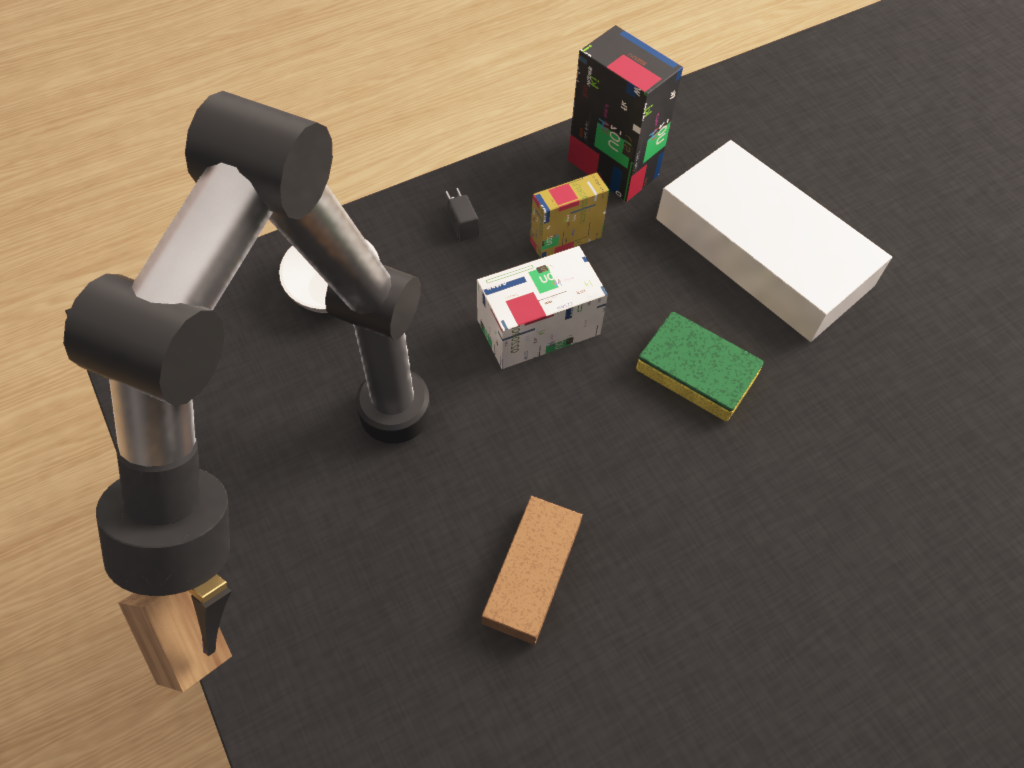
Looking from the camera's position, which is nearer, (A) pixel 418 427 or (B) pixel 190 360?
(B) pixel 190 360

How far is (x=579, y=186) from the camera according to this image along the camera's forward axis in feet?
3.103

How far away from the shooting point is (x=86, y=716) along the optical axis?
5.256ft

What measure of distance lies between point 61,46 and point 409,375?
7.327 feet

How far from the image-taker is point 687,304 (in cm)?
96.7

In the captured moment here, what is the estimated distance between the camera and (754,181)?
990 millimetres

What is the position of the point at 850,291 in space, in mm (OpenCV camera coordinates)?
(345, -94, 916)

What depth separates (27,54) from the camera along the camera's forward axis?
2.473m

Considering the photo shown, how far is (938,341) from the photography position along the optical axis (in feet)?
3.116

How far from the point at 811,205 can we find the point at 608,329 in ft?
0.860

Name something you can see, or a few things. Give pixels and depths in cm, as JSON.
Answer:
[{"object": "plug", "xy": [463, 217], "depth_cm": 97.9}]

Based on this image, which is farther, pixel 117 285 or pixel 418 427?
pixel 418 427

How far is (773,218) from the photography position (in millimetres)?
964

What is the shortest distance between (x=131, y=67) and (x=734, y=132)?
196.6cm

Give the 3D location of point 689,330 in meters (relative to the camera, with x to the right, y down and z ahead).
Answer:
(0.181, -0.055, 0.918)

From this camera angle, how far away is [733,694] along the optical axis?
761mm

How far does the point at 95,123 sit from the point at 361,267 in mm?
2068

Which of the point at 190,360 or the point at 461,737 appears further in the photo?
the point at 461,737
